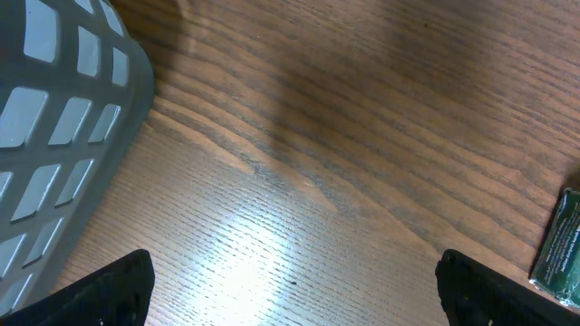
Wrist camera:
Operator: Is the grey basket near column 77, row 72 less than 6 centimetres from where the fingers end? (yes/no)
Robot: No.
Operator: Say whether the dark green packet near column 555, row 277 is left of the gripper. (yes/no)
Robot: No.
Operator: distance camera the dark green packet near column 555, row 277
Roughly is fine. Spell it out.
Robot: Seventeen centimetres.
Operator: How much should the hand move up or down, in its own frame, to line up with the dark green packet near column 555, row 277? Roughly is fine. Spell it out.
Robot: Down by six centimetres.
